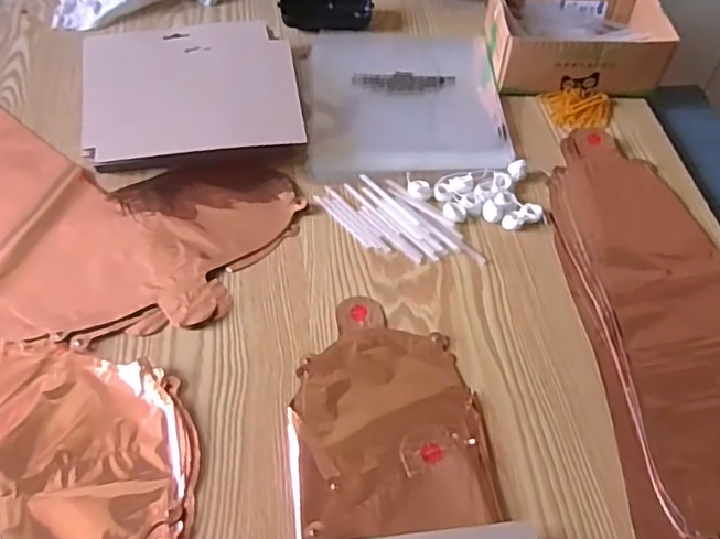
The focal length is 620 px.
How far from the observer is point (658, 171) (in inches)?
25.13

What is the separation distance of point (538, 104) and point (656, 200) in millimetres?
169

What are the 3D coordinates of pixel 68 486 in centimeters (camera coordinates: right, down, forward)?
(-20.3, 15.2, 44.0)

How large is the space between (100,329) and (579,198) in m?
0.452

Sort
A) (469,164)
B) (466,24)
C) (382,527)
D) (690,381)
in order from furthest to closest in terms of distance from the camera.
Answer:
1. (466,24)
2. (469,164)
3. (690,381)
4. (382,527)

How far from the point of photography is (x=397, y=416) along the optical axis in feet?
1.552

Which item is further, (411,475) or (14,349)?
(14,349)

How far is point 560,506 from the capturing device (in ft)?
1.460

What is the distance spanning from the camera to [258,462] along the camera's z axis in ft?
1.495

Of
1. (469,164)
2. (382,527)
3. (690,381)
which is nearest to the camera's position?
(382,527)

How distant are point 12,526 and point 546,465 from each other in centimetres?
37.2

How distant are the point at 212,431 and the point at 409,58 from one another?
0.490 m

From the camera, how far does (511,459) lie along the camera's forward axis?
46.2 centimetres

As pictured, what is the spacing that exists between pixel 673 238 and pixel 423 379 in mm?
279

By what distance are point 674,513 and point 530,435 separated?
110mm

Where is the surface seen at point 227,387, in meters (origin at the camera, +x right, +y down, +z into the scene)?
(-0.103, 0.092, 0.491)

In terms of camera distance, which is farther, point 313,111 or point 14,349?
point 313,111

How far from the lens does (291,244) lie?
0.573 m

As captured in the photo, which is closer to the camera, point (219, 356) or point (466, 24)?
point (219, 356)

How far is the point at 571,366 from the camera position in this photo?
20.04 inches

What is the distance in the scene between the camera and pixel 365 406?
0.480 metres

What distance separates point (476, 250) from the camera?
0.574 meters

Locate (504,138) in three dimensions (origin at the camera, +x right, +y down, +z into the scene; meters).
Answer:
(0.153, -0.139, 0.657)
